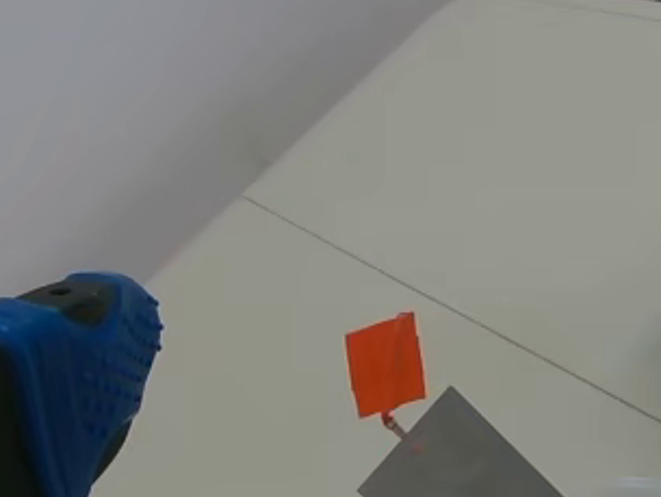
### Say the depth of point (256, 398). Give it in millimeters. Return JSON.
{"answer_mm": 481}

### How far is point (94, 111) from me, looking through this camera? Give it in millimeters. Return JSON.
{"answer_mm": 692}

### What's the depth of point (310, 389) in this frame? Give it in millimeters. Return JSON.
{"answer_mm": 468}

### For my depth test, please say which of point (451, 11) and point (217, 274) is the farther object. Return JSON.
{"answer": "point (451, 11)"}

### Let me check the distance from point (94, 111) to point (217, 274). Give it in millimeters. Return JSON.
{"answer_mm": 206}

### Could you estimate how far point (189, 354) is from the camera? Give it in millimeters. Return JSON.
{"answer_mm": 532}

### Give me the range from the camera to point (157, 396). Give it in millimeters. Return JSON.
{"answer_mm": 519}

